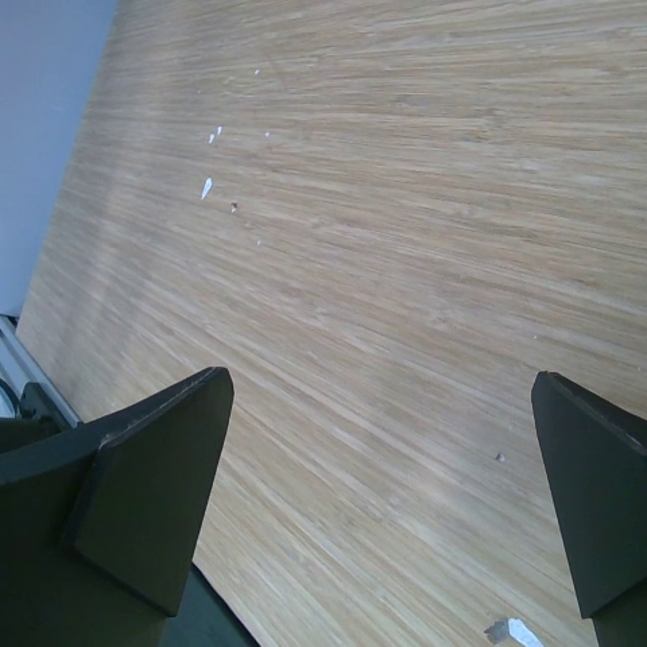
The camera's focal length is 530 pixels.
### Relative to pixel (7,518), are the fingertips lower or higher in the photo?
The fingertips are higher in the photo.

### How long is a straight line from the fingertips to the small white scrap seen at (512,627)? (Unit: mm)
Distance is 109 mm.

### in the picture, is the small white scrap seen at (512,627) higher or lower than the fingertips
The small white scrap seen at (512,627) is lower in the picture.

